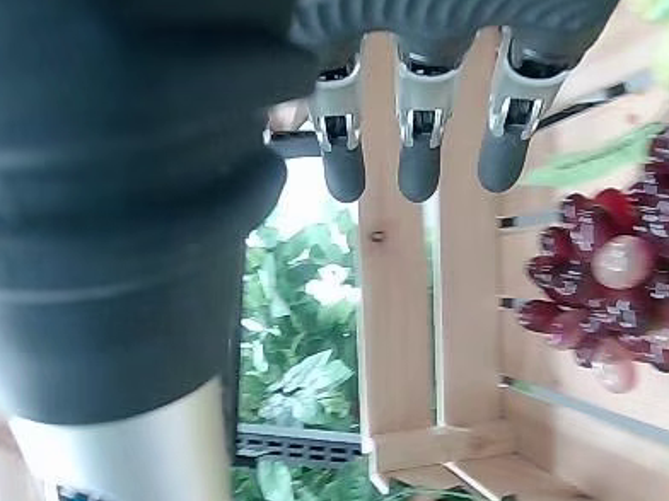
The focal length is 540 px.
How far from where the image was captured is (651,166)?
0.723 feet

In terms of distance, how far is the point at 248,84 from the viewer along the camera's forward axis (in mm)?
59

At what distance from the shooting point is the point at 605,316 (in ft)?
0.833

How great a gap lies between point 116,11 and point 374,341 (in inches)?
17.12

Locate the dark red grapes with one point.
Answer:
[628, 256]

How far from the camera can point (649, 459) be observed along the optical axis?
32.5cm

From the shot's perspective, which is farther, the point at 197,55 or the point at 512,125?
the point at 512,125

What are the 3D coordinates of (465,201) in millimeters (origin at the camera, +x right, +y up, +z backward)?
(111, 40, -464)

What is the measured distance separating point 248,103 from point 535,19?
0.049m

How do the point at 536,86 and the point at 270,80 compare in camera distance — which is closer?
the point at 270,80

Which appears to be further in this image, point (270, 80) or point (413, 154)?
point (413, 154)

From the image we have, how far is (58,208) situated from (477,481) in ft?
1.395

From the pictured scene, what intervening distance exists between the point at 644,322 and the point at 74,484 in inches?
9.35

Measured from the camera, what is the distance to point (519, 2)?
0.080 meters

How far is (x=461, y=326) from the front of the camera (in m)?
0.471

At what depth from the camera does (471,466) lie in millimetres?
442

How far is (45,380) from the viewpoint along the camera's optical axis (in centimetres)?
6.1

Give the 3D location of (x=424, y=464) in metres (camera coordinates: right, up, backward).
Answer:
(0.079, -0.188, -0.453)
